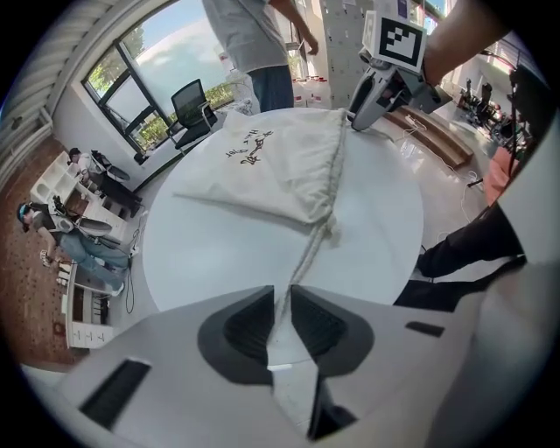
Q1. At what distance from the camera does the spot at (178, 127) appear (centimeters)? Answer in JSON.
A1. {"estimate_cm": 167.1}

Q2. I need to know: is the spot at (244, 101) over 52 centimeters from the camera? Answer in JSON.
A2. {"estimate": true}

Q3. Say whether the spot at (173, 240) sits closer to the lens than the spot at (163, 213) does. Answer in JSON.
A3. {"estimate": true}

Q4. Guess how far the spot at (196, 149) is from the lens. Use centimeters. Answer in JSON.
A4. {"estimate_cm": 26.1}

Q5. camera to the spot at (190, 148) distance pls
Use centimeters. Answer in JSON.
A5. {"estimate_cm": 183.6}

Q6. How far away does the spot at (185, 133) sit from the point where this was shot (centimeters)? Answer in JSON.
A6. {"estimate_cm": 124.4}

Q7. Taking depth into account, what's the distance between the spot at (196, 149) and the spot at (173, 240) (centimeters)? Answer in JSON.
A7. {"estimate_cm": 23.8}

